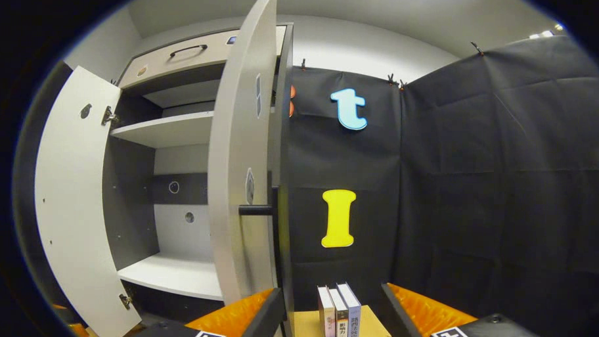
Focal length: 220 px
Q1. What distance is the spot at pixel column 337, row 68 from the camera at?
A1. 1199 millimeters

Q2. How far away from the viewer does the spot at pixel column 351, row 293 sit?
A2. 509 millimeters

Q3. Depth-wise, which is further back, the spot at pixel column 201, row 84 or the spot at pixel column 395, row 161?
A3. the spot at pixel column 395, row 161

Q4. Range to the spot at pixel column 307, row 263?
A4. 949 millimeters

